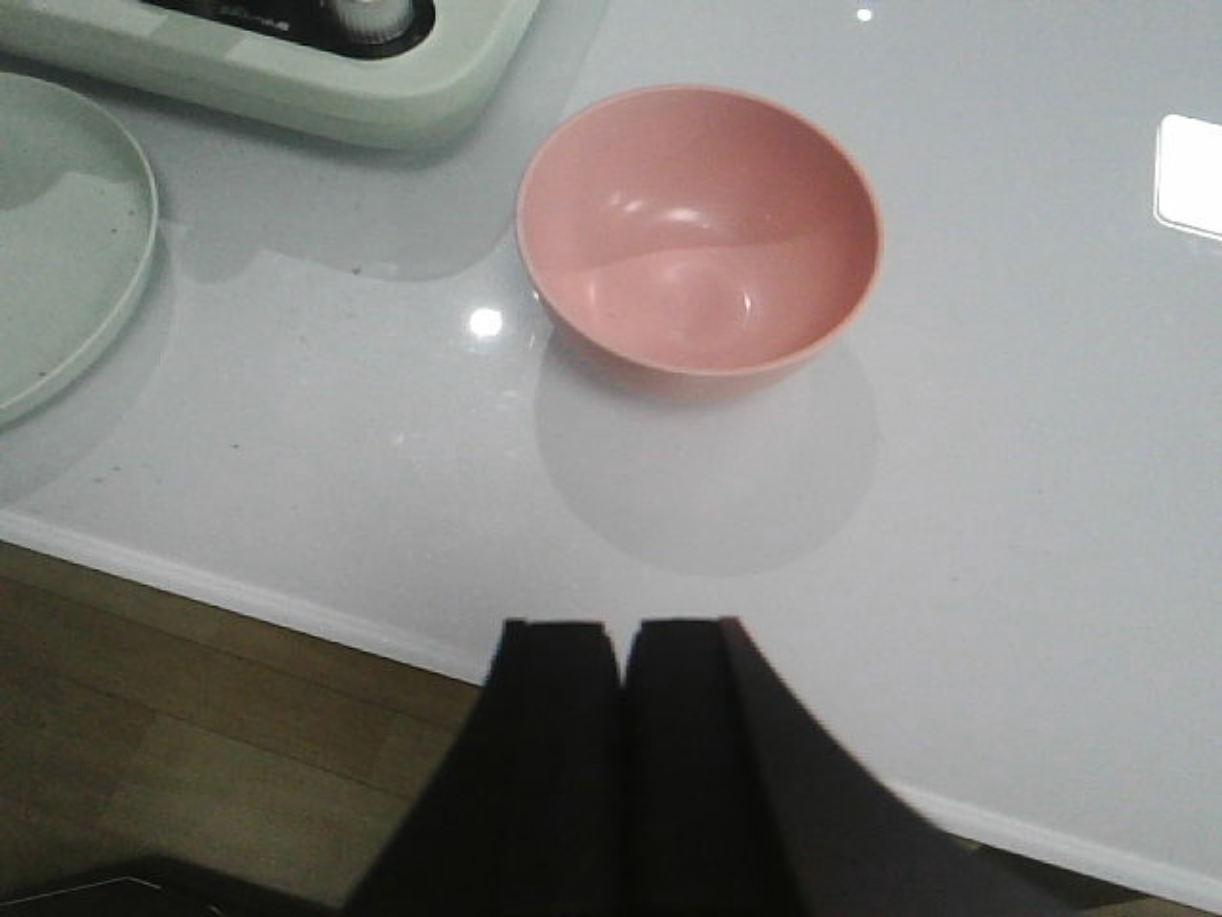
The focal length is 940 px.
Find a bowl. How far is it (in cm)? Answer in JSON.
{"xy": [701, 230], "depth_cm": 39.8}
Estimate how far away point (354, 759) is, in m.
1.029
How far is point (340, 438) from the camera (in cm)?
35.9
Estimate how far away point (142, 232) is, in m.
0.390
